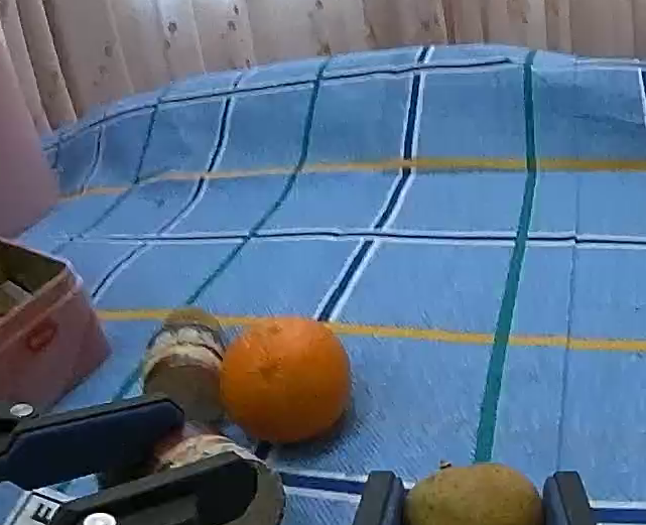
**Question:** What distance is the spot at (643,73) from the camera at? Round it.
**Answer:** 33 cm.

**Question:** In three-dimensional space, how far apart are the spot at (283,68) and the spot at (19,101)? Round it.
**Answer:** 24 cm.

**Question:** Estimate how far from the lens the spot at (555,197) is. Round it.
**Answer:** 32 cm.

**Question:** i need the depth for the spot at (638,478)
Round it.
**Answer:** 16 cm.

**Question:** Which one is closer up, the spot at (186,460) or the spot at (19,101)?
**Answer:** The spot at (186,460).

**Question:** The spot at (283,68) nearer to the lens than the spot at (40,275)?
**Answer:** No.

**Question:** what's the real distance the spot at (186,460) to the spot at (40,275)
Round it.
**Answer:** 20 cm.

